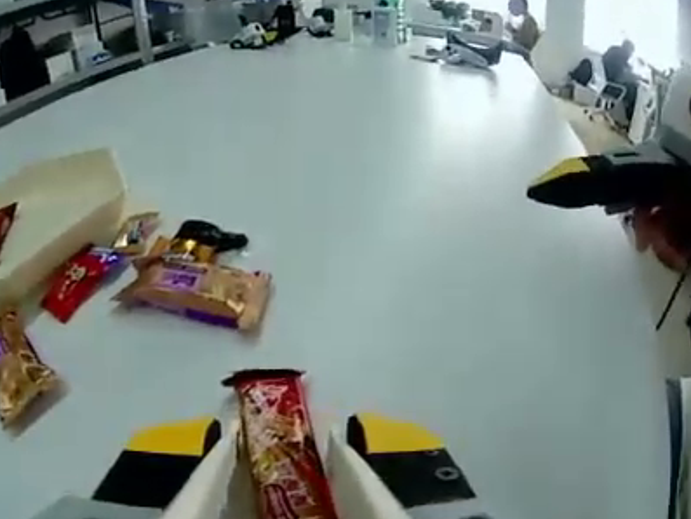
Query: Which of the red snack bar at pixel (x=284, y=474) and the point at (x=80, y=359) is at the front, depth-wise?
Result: red snack bar at pixel (x=284, y=474)
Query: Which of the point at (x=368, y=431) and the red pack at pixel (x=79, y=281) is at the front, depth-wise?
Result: point at (x=368, y=431)
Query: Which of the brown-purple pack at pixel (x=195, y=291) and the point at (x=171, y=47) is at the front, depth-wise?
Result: brown-purple pack at pixel (x=195, y=291)
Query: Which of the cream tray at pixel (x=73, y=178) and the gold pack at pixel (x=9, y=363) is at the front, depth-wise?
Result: gold pack
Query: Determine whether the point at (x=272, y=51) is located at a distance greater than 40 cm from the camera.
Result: Yes
